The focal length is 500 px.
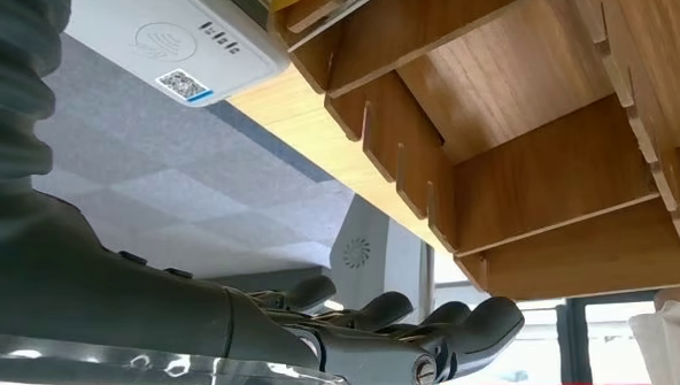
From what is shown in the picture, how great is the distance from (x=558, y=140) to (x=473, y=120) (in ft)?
0.136

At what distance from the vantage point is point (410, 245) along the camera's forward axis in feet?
5.051

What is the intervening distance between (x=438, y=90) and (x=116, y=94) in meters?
1.928

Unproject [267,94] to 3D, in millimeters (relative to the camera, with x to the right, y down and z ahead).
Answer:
(-49, -67, 343)

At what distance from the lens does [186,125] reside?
2071mm

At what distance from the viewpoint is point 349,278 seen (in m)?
1.448

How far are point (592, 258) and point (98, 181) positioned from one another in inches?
111.72

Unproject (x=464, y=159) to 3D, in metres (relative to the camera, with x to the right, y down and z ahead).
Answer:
(0.066, -0.017, 0.256)

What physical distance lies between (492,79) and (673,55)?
71 mm

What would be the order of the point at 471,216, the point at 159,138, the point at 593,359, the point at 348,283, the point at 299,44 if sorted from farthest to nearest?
the point at 593,359, the point at 159,138, the point at 348,283, the point at 471,216, the point at 299,44

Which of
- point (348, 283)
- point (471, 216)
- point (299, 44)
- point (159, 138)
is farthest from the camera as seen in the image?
point (159, 138)

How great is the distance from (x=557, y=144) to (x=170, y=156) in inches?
90.59

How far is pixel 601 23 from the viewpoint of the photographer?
0.140 m

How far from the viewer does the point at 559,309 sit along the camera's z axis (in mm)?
3675

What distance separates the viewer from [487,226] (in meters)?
0.229

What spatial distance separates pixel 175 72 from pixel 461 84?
0.515 ft

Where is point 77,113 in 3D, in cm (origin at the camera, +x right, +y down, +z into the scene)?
(-105.0, -31.9, 208.6)

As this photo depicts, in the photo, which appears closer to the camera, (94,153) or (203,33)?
(203,33)

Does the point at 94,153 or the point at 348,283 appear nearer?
the point at 348,283

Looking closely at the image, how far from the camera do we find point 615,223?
0.214 metres

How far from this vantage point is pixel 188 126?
81.42 inches

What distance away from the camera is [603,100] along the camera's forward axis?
20.2 centimetres

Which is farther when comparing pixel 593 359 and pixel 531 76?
pixel 593 359
